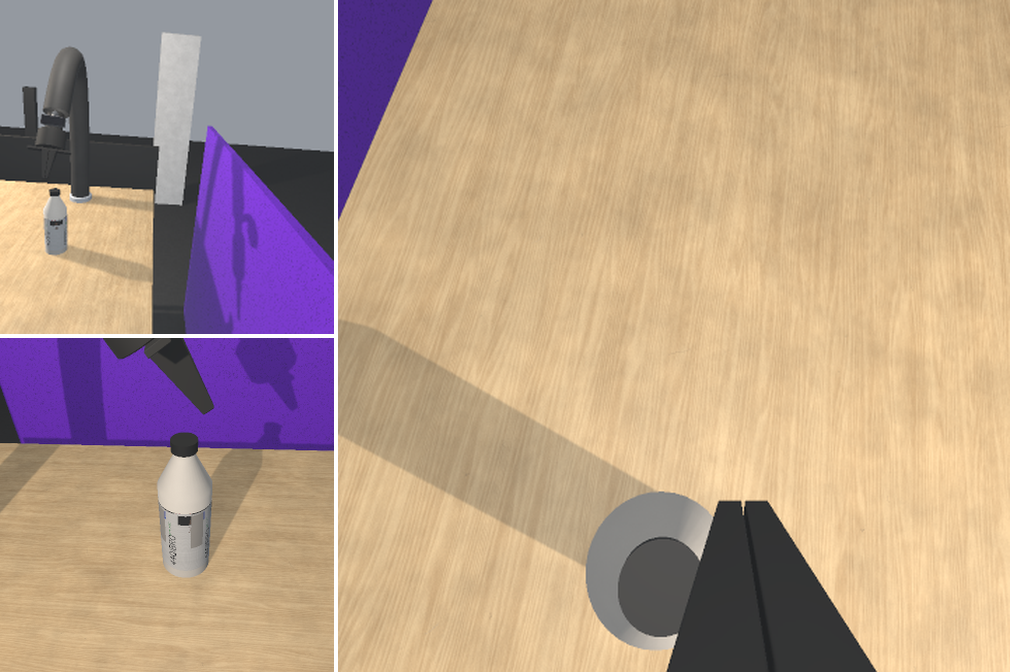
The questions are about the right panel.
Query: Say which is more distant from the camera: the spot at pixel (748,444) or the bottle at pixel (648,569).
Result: The spot at pixel (748,444)
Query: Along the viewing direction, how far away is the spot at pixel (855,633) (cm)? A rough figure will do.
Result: 34 cm
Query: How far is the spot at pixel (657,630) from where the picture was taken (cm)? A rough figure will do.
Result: 17 cm
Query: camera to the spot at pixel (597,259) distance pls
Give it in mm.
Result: 424 mm
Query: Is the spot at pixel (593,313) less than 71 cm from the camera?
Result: Yes
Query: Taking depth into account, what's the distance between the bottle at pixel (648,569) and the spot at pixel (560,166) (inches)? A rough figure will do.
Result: 15 in
